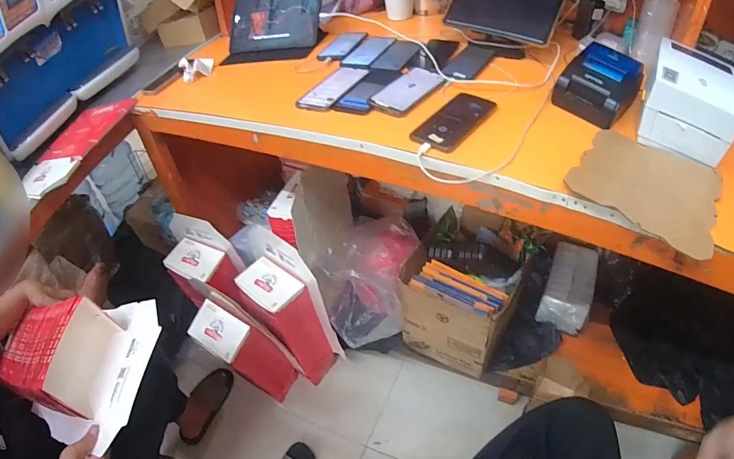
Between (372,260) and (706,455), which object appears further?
(372,260)

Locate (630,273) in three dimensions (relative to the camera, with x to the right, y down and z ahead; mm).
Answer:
(839, 125, 1162)

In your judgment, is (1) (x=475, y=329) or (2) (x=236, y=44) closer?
(1) (x=475, y=329)

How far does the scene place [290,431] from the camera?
48.33 inches

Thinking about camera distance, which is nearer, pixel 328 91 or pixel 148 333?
pixel 148 333

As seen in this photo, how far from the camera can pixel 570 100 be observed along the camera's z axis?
686 millimetres

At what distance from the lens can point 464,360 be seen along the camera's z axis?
1035 mm

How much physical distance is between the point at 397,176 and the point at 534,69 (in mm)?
417

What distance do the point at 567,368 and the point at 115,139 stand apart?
1.307 metres

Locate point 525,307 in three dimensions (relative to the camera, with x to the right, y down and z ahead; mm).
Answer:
(481, 235, 1207)

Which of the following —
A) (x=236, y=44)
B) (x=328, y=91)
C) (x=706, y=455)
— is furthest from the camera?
(x=236, y=44)

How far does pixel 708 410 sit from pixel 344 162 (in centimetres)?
125.3

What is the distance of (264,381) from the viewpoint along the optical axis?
4.118ft

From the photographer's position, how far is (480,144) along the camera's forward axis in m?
0.646

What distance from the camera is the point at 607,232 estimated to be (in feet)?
1.858

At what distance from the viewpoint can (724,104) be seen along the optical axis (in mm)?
486

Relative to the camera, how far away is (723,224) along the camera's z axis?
1.580 ft

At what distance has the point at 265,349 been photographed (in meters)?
1.286

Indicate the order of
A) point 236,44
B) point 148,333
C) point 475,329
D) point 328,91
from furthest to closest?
point 236,44
point 475,329
point 328,91
point 148,333

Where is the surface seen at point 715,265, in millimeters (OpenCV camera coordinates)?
(508, 38, 466)

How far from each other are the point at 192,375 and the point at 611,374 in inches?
57.55

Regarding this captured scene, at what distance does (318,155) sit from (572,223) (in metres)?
0.458

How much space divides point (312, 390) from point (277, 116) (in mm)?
884
